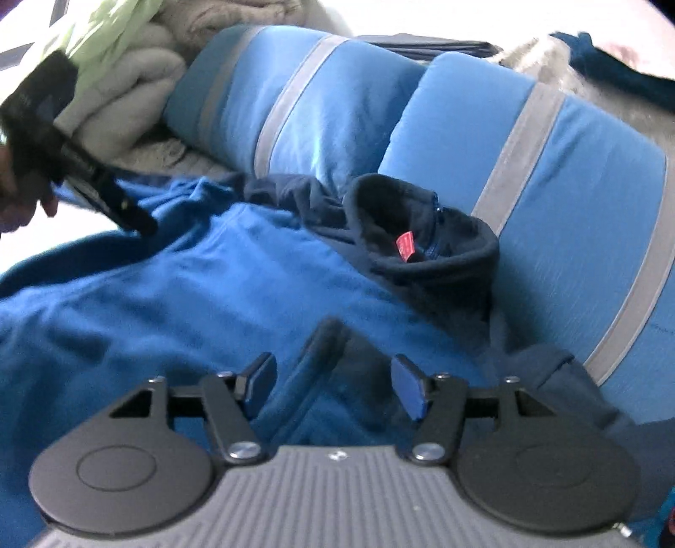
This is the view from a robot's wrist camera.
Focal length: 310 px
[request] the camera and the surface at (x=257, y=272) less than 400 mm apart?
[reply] yes
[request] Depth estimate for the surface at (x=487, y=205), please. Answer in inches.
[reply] around 13.3 in
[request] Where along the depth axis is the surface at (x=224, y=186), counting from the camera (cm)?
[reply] around 40.8 cm
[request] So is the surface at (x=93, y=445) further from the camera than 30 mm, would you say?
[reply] yes
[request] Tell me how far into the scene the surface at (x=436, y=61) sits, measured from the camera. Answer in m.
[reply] around 0.371 m
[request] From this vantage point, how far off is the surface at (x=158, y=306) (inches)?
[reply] around 9.7 in
